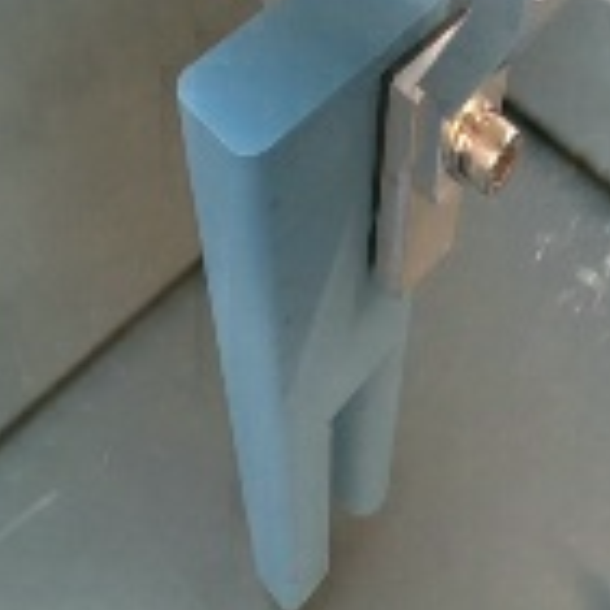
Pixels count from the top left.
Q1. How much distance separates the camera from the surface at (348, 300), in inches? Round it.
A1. about 6 inches

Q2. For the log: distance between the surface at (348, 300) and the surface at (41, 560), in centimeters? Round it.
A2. about 16 centimeters

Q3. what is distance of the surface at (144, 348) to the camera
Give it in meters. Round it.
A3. about 0.30 meters

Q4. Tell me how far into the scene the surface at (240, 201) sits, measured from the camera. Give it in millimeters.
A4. about 125 millimeters

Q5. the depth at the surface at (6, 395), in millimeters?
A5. about 274 millimeters

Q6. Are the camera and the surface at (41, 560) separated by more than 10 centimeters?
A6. yep

